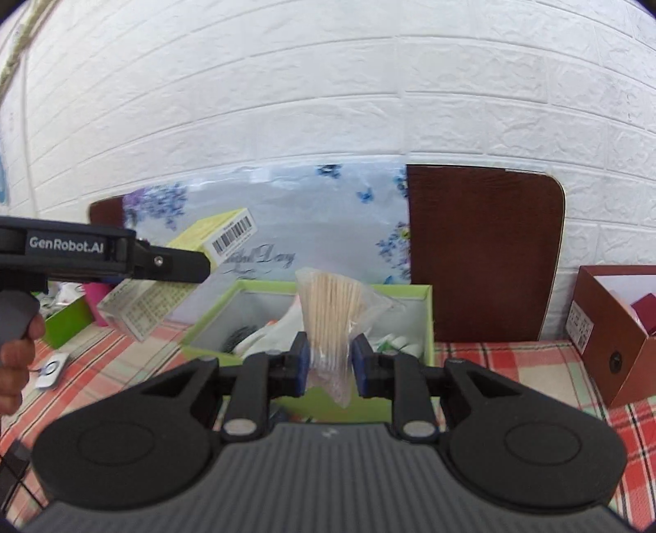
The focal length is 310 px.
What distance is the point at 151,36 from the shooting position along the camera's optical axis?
33.4cm

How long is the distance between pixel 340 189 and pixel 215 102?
22.6 cm

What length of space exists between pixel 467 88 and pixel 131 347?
64.6 cm

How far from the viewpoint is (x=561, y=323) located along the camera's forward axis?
14.56 inches

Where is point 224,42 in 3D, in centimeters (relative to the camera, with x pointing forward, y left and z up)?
(32.6, 14.9, 31.7)

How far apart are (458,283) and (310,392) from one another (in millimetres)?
228

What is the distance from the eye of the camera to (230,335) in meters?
0.410

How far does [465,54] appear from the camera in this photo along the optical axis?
0.272 metres

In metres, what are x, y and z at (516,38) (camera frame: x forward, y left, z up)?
(0.241, -0.231, 0.282)

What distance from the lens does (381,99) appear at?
324mm

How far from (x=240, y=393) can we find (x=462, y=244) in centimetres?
34.0

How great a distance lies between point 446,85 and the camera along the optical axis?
297mm

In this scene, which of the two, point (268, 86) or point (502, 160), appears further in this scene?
point (268, 86)

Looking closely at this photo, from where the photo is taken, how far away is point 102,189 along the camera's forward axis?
483 mm

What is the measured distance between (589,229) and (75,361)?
2.867ft

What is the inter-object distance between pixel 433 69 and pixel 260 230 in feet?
1.007

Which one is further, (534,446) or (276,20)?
(276,20)

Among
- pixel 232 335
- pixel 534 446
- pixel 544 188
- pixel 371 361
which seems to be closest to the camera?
pixel 534 446

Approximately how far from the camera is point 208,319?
0.368 m

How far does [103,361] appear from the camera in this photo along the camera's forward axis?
0.405 meters

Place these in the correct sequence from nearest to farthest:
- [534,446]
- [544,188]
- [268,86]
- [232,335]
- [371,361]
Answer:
1. [534,446]
2. [371,361]
3. [544,188]
4. [268,86]
5. [232,335]

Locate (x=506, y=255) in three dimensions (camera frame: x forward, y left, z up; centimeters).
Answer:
(33.8, -22.3, 1.4)

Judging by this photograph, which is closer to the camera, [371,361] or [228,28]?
[371,361]
